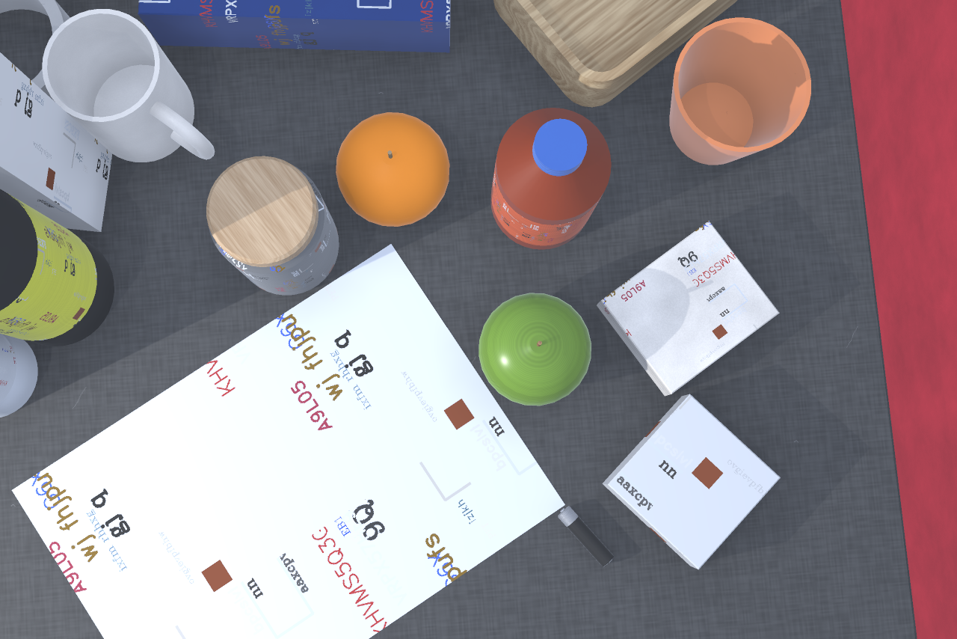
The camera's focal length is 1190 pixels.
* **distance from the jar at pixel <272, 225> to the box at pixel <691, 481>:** 310 millimeters
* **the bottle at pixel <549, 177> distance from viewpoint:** 689 millimeters
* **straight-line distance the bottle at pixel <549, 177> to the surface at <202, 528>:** 326 millimeters
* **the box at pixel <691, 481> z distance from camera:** 766 millimeters
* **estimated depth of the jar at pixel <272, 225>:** 687 millimeters
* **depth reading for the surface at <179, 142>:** 787 millimeters
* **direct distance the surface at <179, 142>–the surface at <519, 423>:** 291 millimeters
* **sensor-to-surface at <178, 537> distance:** 783 millimeters
